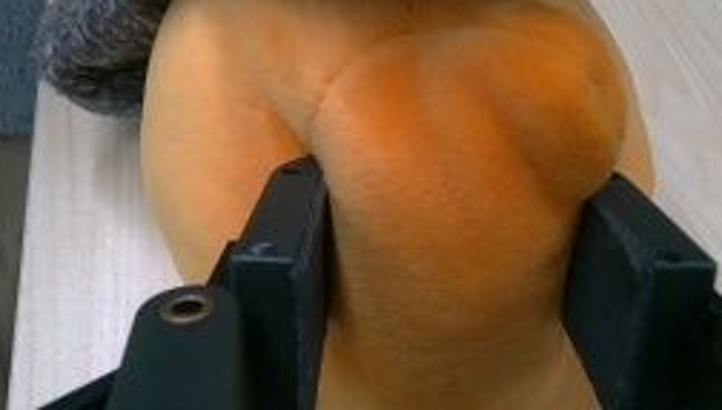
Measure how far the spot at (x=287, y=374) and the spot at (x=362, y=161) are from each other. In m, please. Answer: around 0.027 m
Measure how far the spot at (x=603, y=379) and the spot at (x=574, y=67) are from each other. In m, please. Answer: around 0.040 m
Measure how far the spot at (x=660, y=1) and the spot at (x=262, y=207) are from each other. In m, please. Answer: around 0.283 m
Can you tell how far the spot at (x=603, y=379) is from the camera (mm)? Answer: around 78 mm
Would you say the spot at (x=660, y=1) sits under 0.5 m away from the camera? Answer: yes
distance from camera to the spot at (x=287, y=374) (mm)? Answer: around 73 mm
